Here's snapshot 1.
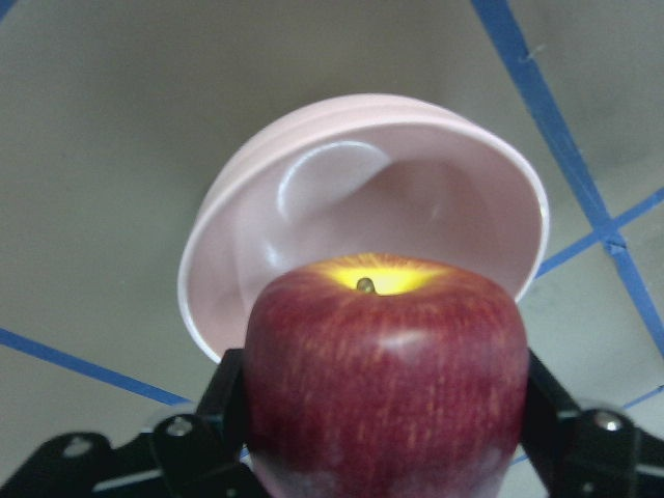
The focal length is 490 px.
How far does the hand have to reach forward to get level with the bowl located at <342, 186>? Approximately 5.2 cm.
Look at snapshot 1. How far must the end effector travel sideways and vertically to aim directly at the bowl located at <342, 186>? Left by 1.2 cm and up by 5.4 cm.
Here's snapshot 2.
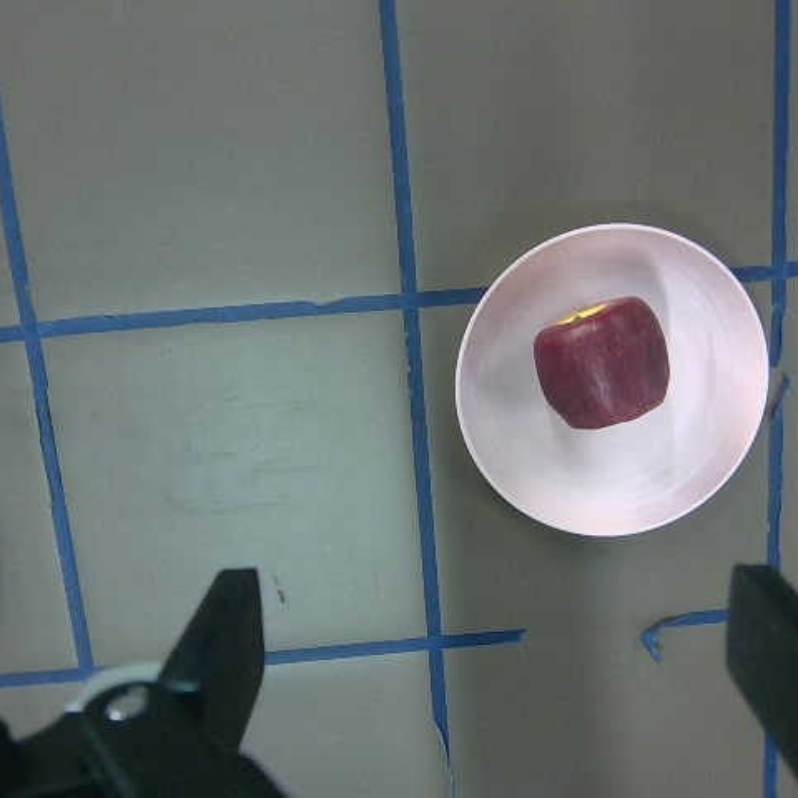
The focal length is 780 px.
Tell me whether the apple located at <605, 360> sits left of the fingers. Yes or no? No.
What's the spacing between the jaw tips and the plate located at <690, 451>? Approximately 38.7 cm.
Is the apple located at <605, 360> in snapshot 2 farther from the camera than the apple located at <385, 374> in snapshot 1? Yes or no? Yes.
